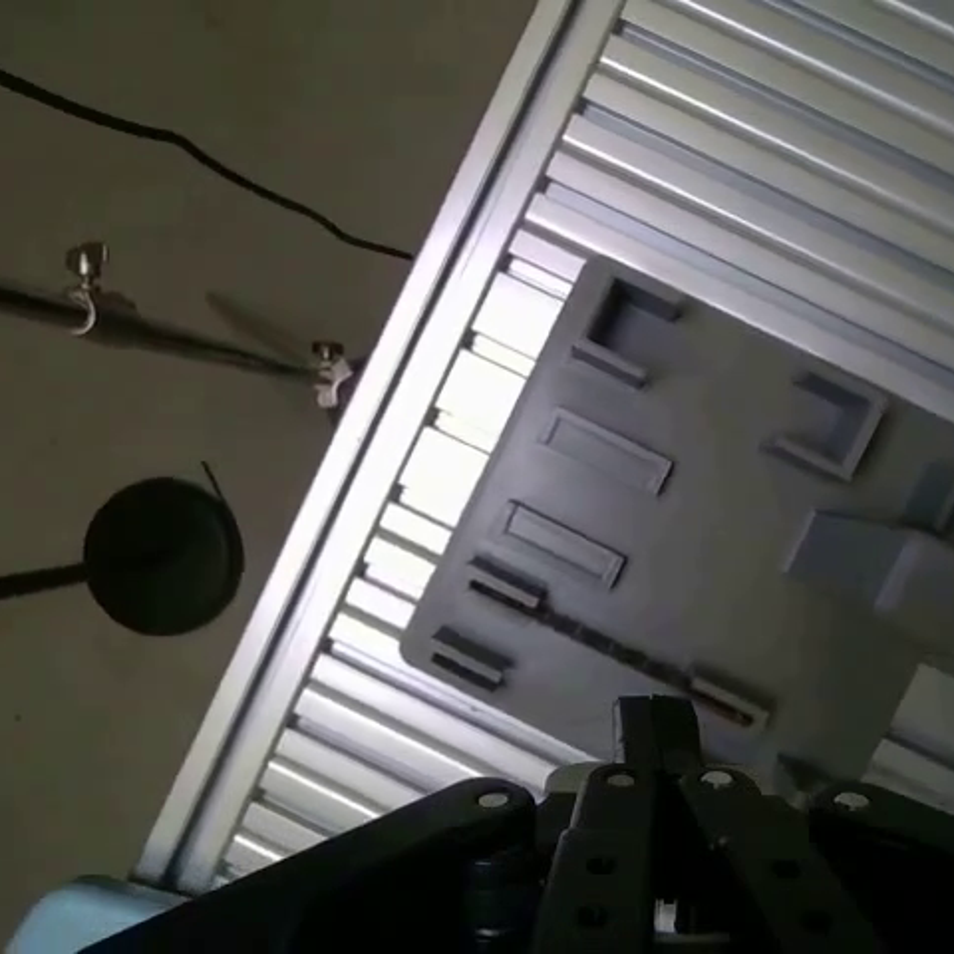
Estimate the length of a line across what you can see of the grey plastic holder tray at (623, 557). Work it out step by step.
True size ≈ 21.5 cm
Opposite edges: (494, 453), (920, 660)
Size in pixels = sqrt((920 - 494)^2 + (660 - 453)^2) = 474 px
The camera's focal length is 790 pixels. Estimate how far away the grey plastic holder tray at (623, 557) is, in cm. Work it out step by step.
Depth = focal length * true size / size in pixels = 790 * 21.5 / 474 = 35.8 cm
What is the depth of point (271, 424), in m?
1.168
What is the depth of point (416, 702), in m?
0.368
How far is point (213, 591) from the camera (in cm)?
116.9
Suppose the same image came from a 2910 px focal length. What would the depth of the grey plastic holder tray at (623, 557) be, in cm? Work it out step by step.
Depth = focal length * true size / size in pixels = 2910 * 21.5 / 474 = 132.0 cm
